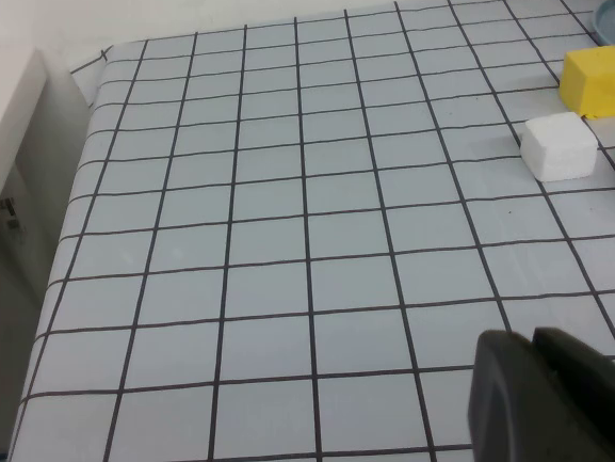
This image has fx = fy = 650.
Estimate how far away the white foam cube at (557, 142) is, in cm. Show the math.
Real size ≈ 4.0 cm
Edge pixels: (554, 115), (563, 179)
Size in the image = sqrt((563 - 554)^2 + (179 - 115)^2) = 65 px
Distance = focal length * real size / size in the image = 650 * 4.0 / 65 = 40.0 cm
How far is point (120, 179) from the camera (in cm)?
45.7
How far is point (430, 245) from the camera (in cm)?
36.9
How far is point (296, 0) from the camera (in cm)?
62.1
